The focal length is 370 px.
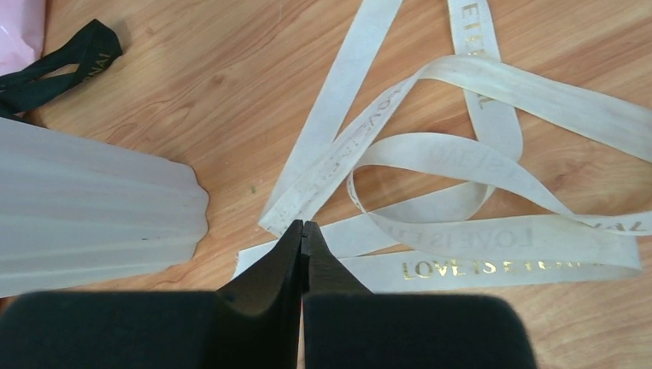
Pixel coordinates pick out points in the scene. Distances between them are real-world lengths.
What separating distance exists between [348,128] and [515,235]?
10.5cm

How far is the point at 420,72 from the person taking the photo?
0.203m

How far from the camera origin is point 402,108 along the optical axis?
8.87 inches

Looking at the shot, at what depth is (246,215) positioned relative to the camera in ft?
0.823

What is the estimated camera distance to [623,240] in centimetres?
16.1

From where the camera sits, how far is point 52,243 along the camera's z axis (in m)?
0.157

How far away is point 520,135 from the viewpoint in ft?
0.656

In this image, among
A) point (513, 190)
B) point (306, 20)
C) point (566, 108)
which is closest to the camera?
point (513, 190)

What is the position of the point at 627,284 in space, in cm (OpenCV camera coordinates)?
(14.9, 4.9, 18.3)

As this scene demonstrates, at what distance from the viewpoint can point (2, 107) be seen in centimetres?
30.6

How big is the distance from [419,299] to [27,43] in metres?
0.421

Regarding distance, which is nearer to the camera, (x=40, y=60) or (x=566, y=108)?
(x=566, y=108)

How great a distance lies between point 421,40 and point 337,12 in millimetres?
61

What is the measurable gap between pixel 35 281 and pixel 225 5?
0.720ft

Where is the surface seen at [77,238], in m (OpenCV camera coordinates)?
(-0.115, 0.025, 0.167)

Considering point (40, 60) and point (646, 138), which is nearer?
point (646, 138)

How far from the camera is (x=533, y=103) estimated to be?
19.9 centimetres

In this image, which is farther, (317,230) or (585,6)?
(585,6)

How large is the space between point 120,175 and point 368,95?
0.499 feet

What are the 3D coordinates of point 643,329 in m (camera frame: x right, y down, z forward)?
(0.154, 0.070, 0.179)

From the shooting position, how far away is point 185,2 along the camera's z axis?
0.942ft

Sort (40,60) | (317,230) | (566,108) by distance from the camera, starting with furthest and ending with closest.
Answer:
1. (40,60)
2. (566,108)
3. (317,230)

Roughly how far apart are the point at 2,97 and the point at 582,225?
0.426m
